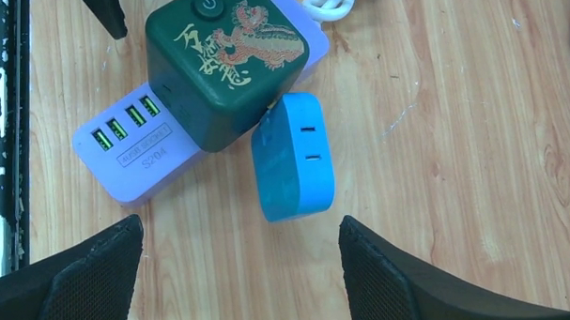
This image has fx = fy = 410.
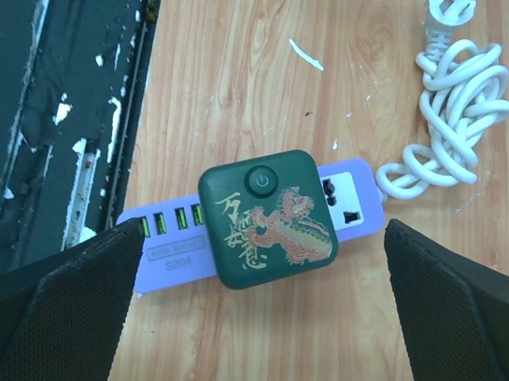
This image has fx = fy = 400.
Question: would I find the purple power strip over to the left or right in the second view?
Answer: Left

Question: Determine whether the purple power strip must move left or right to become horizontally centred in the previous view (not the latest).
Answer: Right

